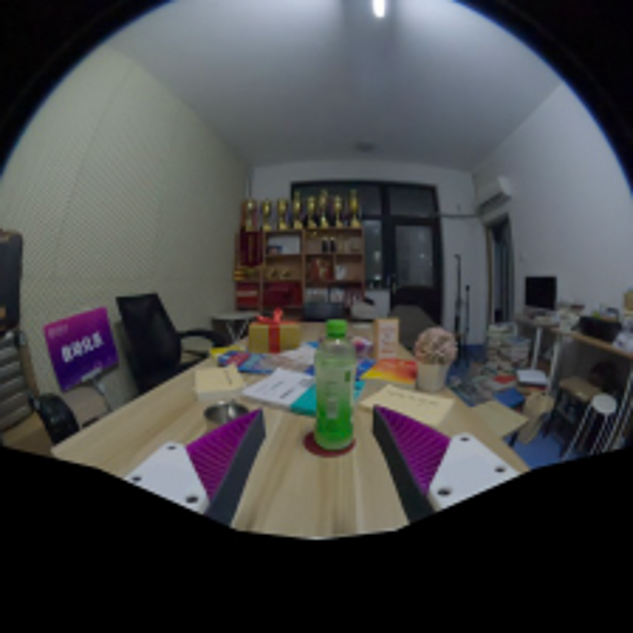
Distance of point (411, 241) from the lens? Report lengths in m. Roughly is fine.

That's 3.23 meters.

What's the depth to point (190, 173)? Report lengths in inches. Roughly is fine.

About 76 inches from the camera.

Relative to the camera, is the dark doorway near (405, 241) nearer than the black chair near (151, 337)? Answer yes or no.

no

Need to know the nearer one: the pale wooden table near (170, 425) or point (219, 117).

The pale wooden table near (170, 425).

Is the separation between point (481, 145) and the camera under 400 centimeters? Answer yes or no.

yes

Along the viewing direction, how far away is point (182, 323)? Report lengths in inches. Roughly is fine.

83 inches, roughly.

